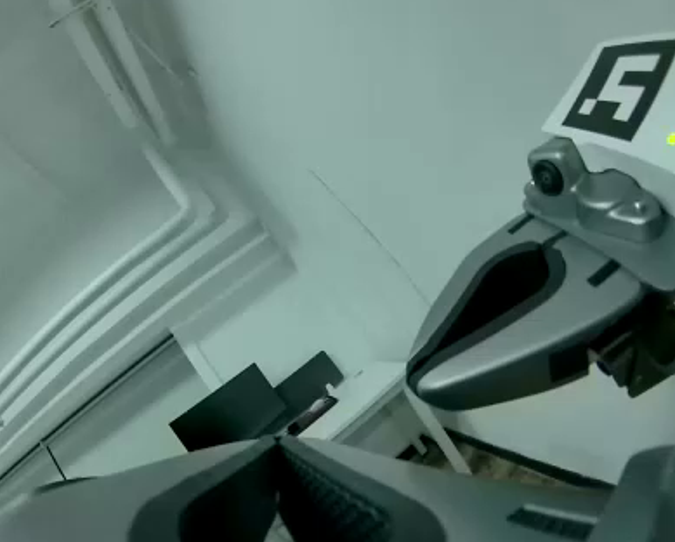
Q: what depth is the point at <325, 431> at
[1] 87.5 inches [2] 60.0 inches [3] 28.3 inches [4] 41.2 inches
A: 4
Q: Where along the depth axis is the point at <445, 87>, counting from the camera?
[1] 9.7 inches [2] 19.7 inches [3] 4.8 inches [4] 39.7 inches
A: 2
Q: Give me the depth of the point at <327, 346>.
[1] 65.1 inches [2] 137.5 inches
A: 1
